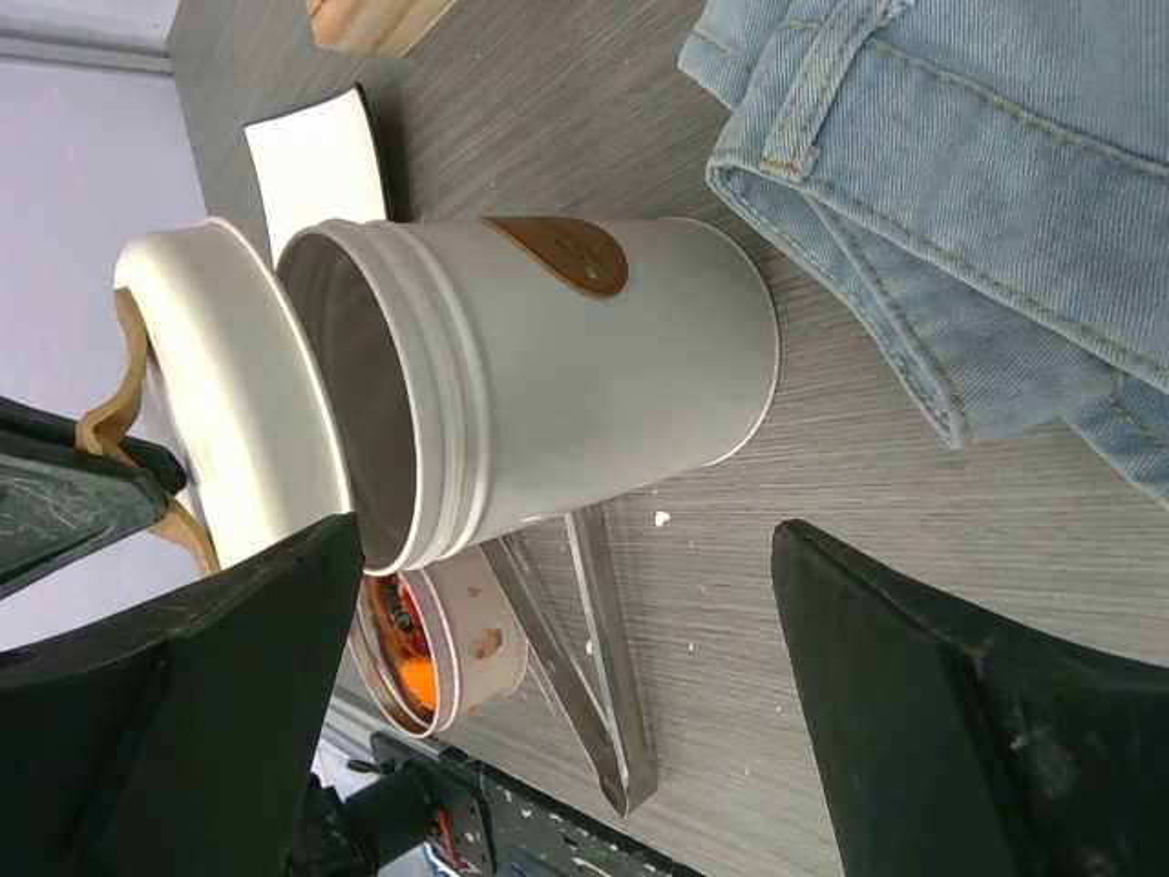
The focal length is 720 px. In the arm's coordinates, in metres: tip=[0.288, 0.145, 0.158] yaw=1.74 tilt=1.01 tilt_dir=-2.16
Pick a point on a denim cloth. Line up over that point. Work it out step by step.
Denim cloth: pixel (956, 159)
Where the gripper would land: (898, 428)
Gap right in the picture ≈ 0.024 m
Gap up in the picture ≈ 0.080 m
Picture right, in the arm's axes = (cos(yaw), sin(yaw)) = (cos(1.74), sin(1.74)) = (-0.168, 0.986)
Picture up, in the arm's axes = (-sin(yaw), cos(yaw)) = (-0.986, -0.168)
Move = gap right × picture right + gap up × picture up = 0.024 × (-0.168, 0.986) + 0.080 × (-0.986, -0.168) = (-0.083, 0.010) m
New position = tip + move = (0.288, 0.145) + (-0.083, 0.010) = (0.205, 0.155) m
Distance to move = √((-0.083)² + 0.010²) = 0.084 m
Lined up to begin with (within 0.02 m)? 0.084 ≥ 0.02, so no
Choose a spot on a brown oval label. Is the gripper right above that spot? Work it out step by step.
Brown oval label: pixel (578, 251)
Where the gripper would land: (898, 428)
Gap right in the picture ≈ -0.066 m
Gap up in the picture ≈ 0.057 m
Picture right, in the arm's axes = (cos(yaw), sin(yaw)) = (cos(1.74), sin(1.74)) = (-0.168, 0.986)
Picture up, in the arm's axes = (-sin(yaw), cos(yaw)) = (-0.986, -0.168)
Move = gap right × picture right + gap up × picture up = -0.066 × (-0.168, 0.986) + 0.057 × (-0.986, -0.168) = (-0.045, -0.075) m
New position = tip + move = (0.288, 0.145) + (-0.045, -0.075) = (0.243, 0.070) m
Distance to move = √((-0.045)² + (-0.075)²) = 0.087 m
Lined up (within 0.02 m)? 0.087 ≥ 0.02, so no
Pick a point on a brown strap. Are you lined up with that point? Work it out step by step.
Brown strap: pixel (103, 428)
Where the gripper would land: (898, 428)
Gap right in the picture ≈ -0.096 m
Gap up in the picture ≈ 0.015 m
Picture right, in the arm's axes = (cos(yaw), sin(yaw)) = (cos(1.74), sin(1.74)) = (-0.168, 0.986)
Picture up, in the arm's axes = (-sin(yaw), cos(yaw)) = (-0.986, -0.168)
Move = gap right × picture right + gap up × picture up = -0.096 × (-0.168, 0.986) + 0.015 × (-0.986, -0.168) = (0.001, -0.097) m
New position = tip + move = (0.288, 0.145) + (0.001, -0.097) = (0.289, 0.048) m
Distance to move = √(0.001² + (-0.097)²) = 0.097 m
Lined up (within 0.02 m)? 0.097 ≥ 0.02, so no
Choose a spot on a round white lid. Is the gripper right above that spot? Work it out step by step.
Round white lid: pixel (242, 391)
Where the gripper would land: (898, 428)
Gap right in the picture ≈ -0.056 m
Gap up in the picture ≈ 0.027 m
Picture right, in the arm's axes = (cos(yaw), sin(yaw)) = (cos(1.74), sin(1.74)) = (-0.168, 0.986)
Picture up, in the arm's axes = (-sin(yaw), cos(yaw)) = (-0.986, -0.168)
Move = gap right × picture right + gap up × picture up = -0.056 × (-0.168, 0.986) + 0.027 × (-0.986, -0.168) = (-0.017, -0.060) m
New position = tip + move = (0.288, 0.145) + (-0.017, -0.060) = (0.271, 0.085) m
Distance to move = √((-0.017)² + (-0.060)²) = 0.062 m
Lined up (within 0.02 m)? 0.062 ≥ 0.02, so no
